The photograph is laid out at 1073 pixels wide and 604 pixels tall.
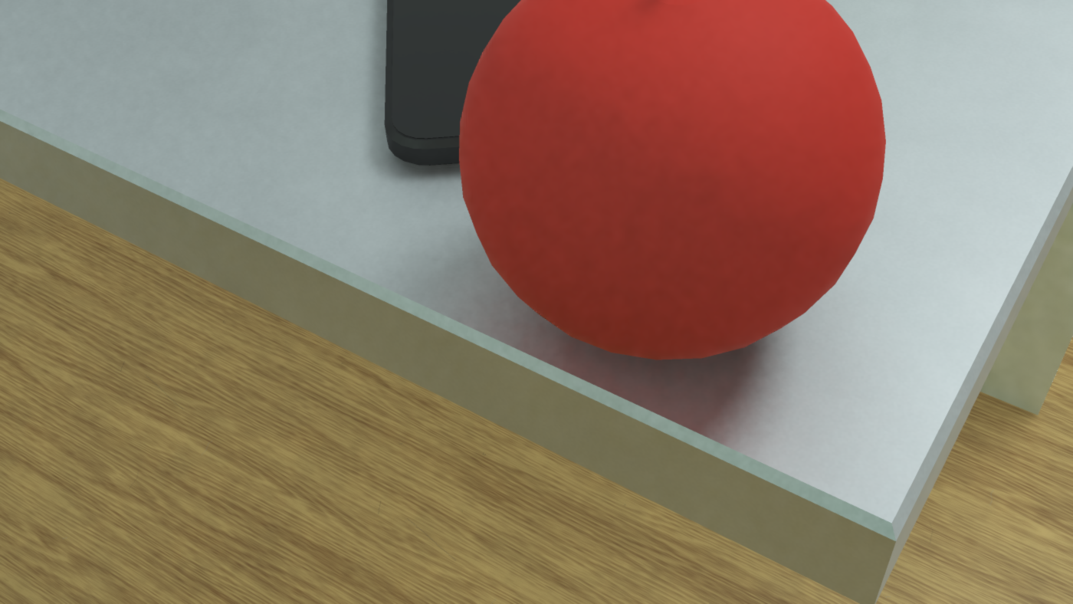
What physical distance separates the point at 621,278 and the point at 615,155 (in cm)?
2.2

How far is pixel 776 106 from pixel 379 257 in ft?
0.357

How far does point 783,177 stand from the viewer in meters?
0.209

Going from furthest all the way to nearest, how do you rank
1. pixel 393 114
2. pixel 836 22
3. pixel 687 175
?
1. pixel 393 114
2. pixel 836 22
3. pixel 687 175

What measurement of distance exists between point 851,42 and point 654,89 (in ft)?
0.146

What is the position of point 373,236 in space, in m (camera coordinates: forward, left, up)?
(0.287, 0.038, 0.015)

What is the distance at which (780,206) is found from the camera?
210 millimetres

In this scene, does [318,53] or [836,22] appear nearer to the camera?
[836,22]

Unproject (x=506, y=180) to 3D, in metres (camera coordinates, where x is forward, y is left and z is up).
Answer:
(0.220, 0.005, 0.022)

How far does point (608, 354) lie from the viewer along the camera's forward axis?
26.1 centimetres

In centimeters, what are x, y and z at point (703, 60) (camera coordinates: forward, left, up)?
(20.8, -2.8, 4.0)

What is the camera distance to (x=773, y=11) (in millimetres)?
216

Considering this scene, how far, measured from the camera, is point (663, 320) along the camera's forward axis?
22.2cm

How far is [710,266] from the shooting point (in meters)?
0.213

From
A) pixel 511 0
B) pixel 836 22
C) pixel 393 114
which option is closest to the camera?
pixel 836 22

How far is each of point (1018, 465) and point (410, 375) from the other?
47.25 inches

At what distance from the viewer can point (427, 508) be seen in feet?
4.372

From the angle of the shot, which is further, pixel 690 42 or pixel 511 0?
pixel 511 0

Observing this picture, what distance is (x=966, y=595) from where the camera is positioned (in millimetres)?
1243

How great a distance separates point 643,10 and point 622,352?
6.6 cm

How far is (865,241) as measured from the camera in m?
0.281

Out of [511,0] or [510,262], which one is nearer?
[510,262]

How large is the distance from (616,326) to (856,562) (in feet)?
0.225
